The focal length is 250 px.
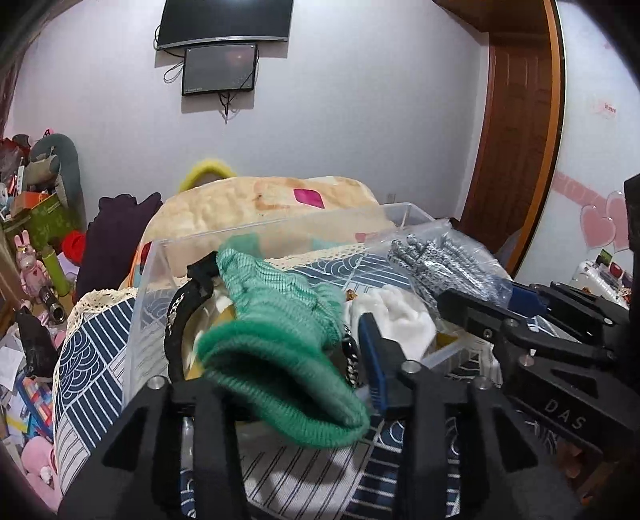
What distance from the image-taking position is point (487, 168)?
169.1 centimetres

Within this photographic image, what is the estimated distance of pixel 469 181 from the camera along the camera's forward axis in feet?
6.312

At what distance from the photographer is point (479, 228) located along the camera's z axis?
1.905 metres

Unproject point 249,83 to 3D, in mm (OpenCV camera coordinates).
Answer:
(-372, -922, 1015)

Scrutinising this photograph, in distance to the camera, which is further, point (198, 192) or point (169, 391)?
point (198, 192)

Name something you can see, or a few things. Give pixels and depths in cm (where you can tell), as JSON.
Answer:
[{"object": "green knit glove", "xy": [276, 332], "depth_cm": 7.3}, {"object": "wooden door", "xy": [516, 132]}, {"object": "dark garment", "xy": [116, 236], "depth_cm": 47.3}, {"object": "black strap", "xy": [188, 304], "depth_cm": 14.6}, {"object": "beige blanket", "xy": [256, 204], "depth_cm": 61.8}, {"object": "clear plastic box", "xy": [156, 280]}]

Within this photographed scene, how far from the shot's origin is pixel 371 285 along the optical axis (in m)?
0.249

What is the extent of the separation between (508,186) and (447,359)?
2134 millimetres

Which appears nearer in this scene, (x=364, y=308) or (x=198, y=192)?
(x=364, y=308)

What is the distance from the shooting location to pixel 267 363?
74mm

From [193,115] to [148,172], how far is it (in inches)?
16.80

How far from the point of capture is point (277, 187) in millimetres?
705

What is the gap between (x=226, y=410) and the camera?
61 mm

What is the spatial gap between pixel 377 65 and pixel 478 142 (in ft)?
3.943

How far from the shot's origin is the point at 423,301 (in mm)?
140

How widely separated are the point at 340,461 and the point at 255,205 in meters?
0.597

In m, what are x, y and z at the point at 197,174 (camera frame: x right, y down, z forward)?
(-0.713, -0.486, 1.233)

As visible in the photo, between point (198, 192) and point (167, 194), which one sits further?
point (167, 194)
